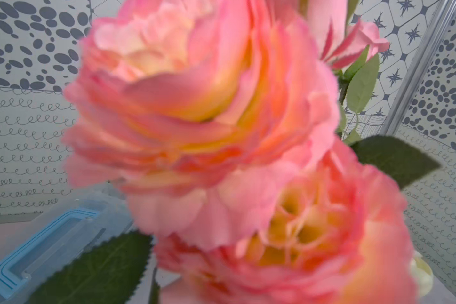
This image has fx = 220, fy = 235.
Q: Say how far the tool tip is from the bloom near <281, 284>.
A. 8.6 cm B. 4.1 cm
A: B. 4.1 cm
